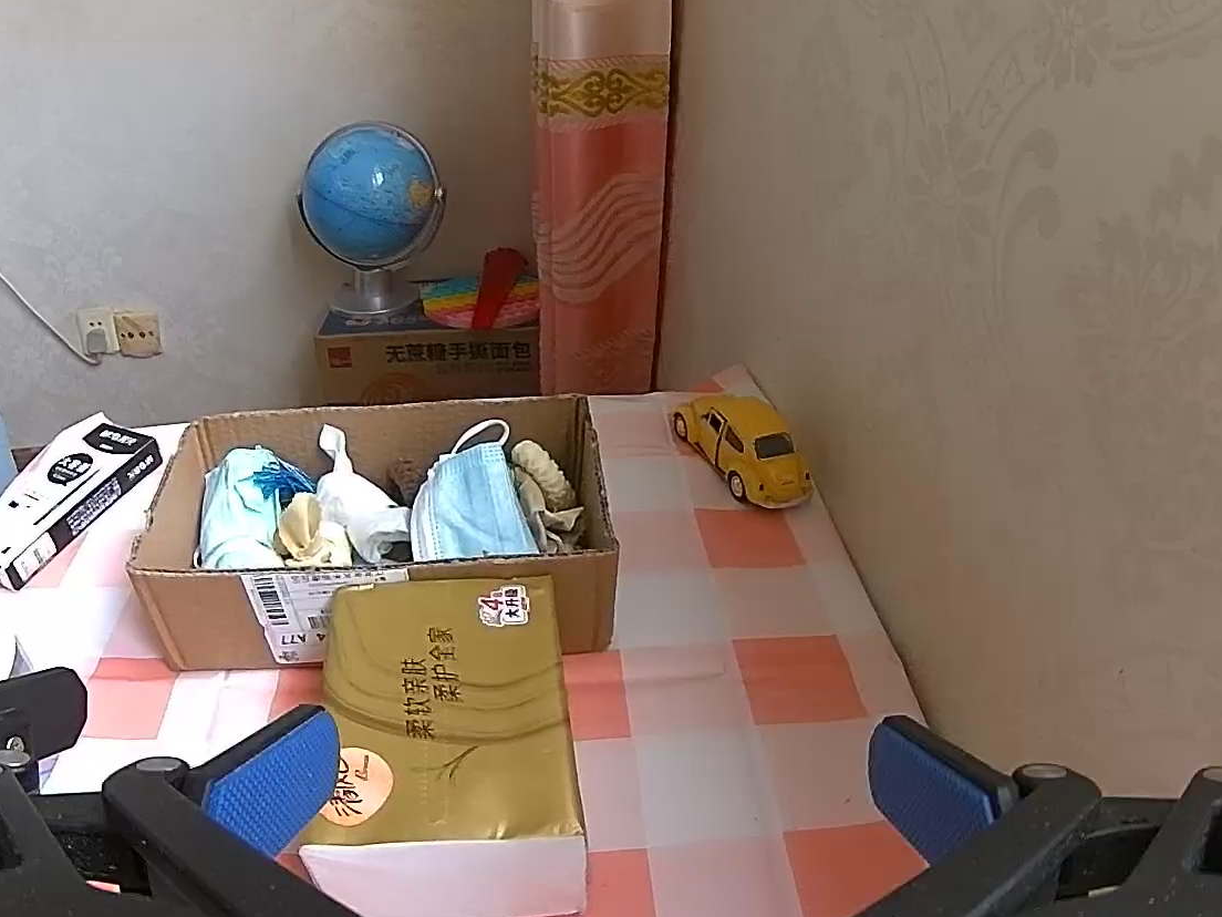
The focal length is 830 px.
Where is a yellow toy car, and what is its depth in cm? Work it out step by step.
Location: (743, 440)
Edge pixels: (720, 473), (781, 416)
Size in pixels = sqrt((781 - 720)^2 + (473 - 416)^2) = 83 px
True size ≈ 5.2 cm
Distance = focal length * true size / size in pixels = 830 * 5.2 / 83 = 52.0 cm
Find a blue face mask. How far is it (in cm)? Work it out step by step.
Location: (466, 504)
Edge pixels: (415, 499), (514, 486)
Size in pixels = sqrt((514 - 415)^2 + (499 - 486)^2) = 100 px
True size ≈ 4.9 cm
Distance = focal length * true size / size in pixels = 830 * 4.9 / 100 = 40.7 cm
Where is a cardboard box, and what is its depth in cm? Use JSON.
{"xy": [214, 619], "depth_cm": 34.9}
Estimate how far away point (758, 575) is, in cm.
44.8
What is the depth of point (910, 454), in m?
0.395
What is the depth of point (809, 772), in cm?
34.2
